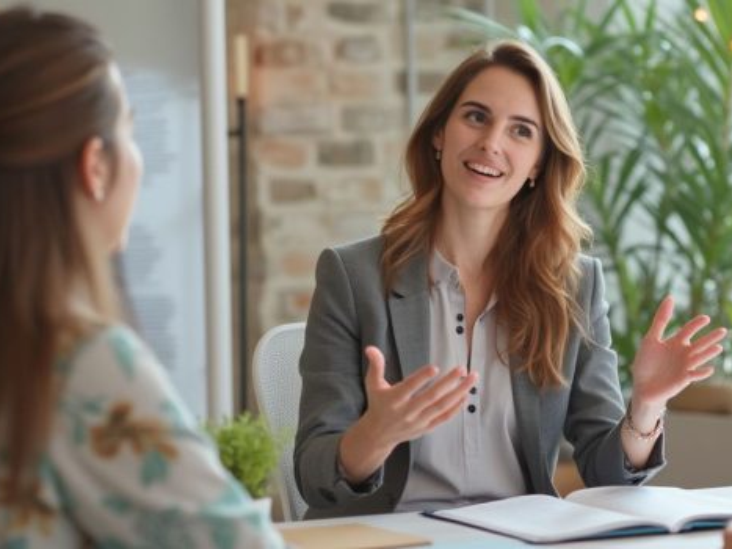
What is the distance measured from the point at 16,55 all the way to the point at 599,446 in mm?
1518

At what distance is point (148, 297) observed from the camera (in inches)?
151

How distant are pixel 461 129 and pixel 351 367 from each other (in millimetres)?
457

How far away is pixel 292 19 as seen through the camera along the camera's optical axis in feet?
15.0

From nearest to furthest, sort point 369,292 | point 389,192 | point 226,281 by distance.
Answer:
point 369,292, point 226,281, point 389,192

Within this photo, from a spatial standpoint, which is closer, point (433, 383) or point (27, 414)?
point (27, 414)

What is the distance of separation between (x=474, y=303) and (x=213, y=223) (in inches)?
43.4

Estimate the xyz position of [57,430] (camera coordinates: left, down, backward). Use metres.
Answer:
(0.24, 0.12, -1.27)

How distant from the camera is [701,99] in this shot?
4031mm

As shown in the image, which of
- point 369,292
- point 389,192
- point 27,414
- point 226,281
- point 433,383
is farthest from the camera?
point 389,192

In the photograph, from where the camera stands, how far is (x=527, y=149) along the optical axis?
9.01 feet

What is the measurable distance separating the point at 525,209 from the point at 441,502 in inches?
22.4

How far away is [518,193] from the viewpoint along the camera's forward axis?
112 inches

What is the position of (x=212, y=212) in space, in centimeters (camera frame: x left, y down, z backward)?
(34, -14, -365)

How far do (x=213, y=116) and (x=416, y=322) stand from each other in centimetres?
114

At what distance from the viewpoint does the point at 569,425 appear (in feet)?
8.85

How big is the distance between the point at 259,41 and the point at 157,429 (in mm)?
3369

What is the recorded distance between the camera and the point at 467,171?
8.90ft

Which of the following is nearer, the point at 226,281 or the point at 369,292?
the point at 369,292

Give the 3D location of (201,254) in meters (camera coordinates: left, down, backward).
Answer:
(0.38, -0.05, -3.85)

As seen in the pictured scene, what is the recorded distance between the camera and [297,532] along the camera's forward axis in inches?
81.0

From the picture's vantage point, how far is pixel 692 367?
2382 millimetres

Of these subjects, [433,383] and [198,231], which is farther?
[198,231]
